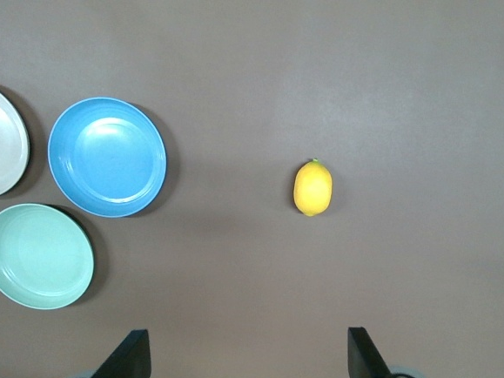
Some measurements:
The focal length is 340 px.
Which would need a smaller patch of clear table to be put down, the blue plate located at x=106, y=151 or the lemon located at x=313, y=180?
the lemon
Say the blue plate located at x=106, y=151 is blown leftward. Does it drift toward the middle or the edge of the image?
the edge
Would recording the width of the blue plate located at x=106, y=151 in place of the width of the lemon located at x=313, y=180 overestimate or underestimate the true width of the lemon located at x=313, y=180?
overestimate
